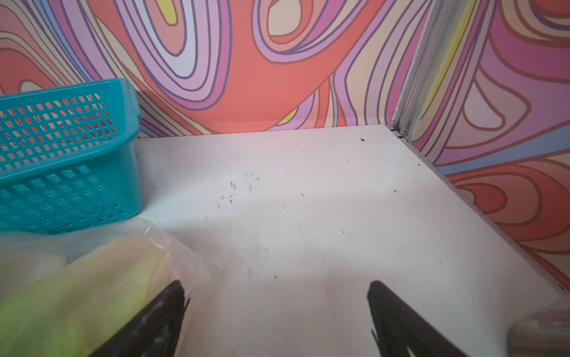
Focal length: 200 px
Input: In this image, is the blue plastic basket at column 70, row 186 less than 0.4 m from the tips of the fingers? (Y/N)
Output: Y.
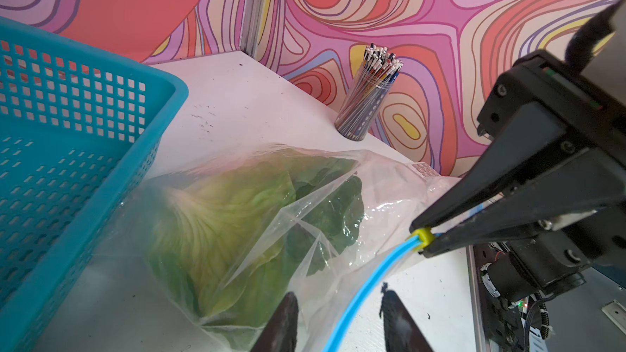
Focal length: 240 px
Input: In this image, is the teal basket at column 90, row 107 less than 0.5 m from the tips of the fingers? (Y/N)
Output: Y.
